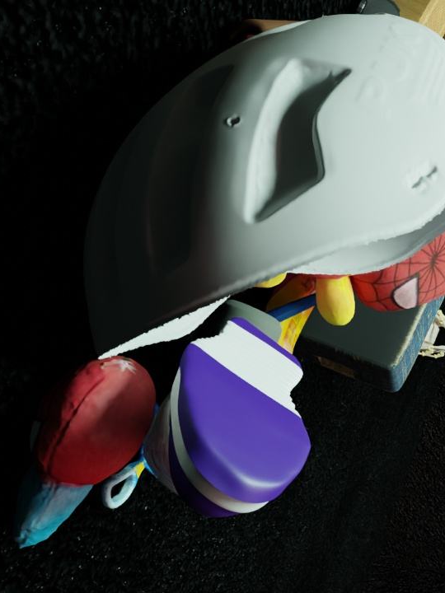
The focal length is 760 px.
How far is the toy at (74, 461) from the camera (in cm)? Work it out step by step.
Edge pixels: (13, 531), (156, 398)
Physical size ≈ 11.9 cm
Apparent size = √((156 − 13)² + (531 − 398)²) = 195 px
Distance from the camera = focal length × physical size ÷ apparent size = 760 × 11.9 ÷ 195 = 46.4 cm
